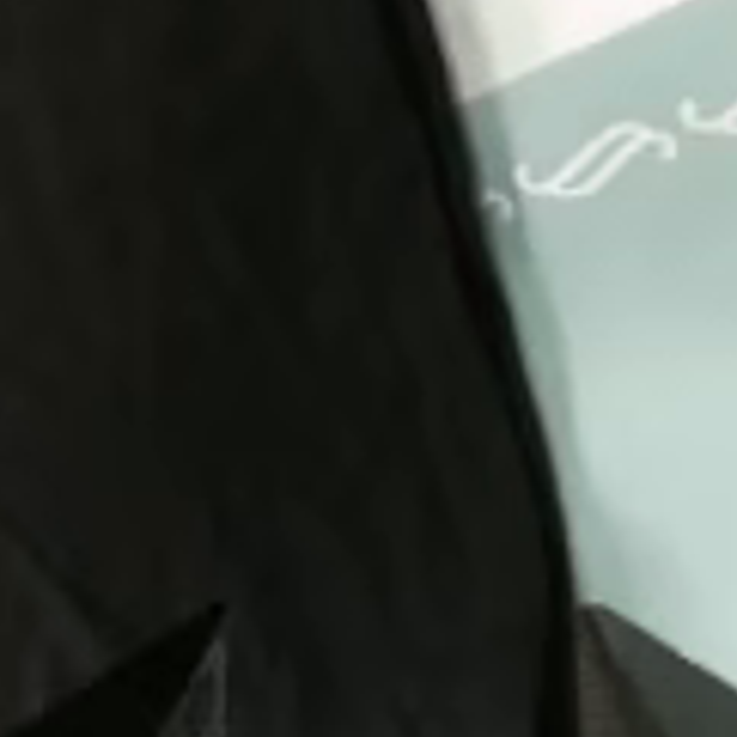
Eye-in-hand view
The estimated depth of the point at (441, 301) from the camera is 28 cm.
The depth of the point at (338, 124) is 28 cm.
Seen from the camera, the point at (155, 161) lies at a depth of 32 cm.
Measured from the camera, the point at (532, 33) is 25 cm away.
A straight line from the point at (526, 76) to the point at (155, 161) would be 10 cm long.
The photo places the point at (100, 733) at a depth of 15 cm.
